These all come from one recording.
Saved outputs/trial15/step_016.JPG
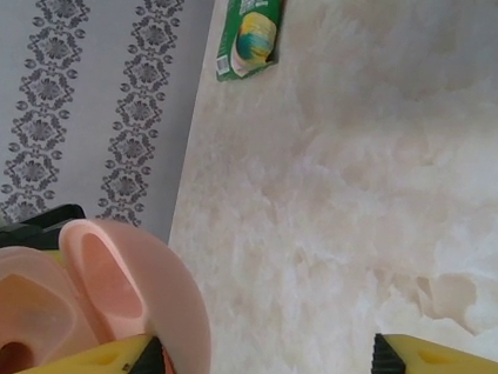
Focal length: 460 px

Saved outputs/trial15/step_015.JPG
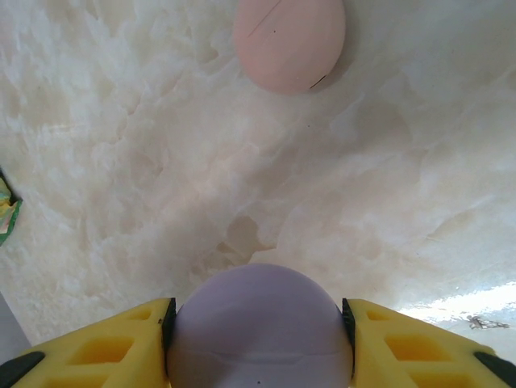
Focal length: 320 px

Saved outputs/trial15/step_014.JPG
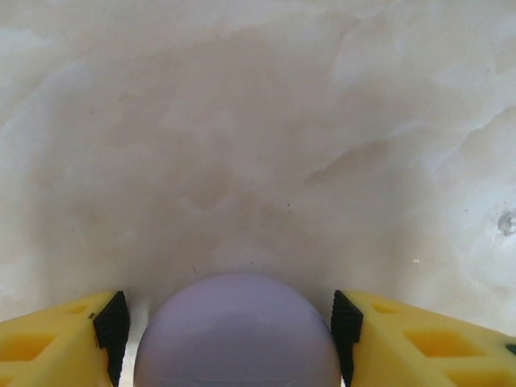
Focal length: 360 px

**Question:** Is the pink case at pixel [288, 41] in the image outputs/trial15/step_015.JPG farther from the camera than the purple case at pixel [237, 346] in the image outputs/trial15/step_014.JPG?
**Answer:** yes

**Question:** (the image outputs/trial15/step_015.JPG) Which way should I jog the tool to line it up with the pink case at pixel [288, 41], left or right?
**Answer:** right

